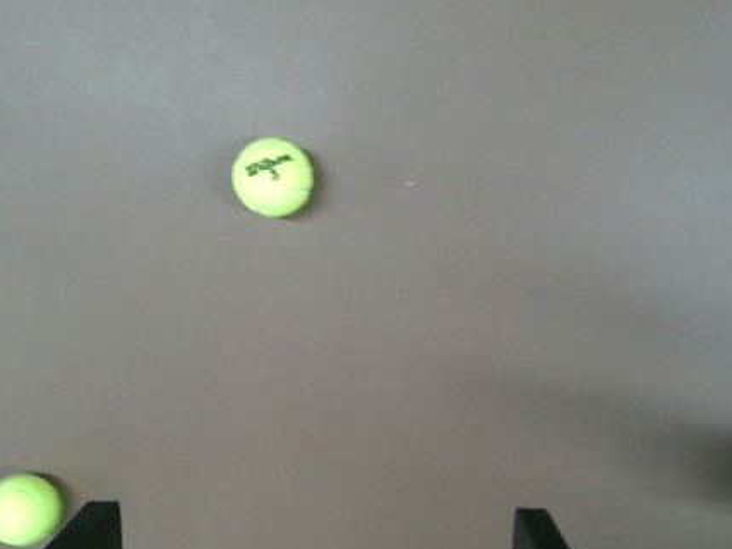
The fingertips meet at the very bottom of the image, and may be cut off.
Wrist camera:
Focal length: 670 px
what's the in-plane offset to the tennis ball at (273, 170) from the tool tip's line
Use cm. Count right and up as positive. -6.4, 13.1
How far does the hand need to go straight ahead to be even with the tennis ball at (273, 170), in cm? 41.2
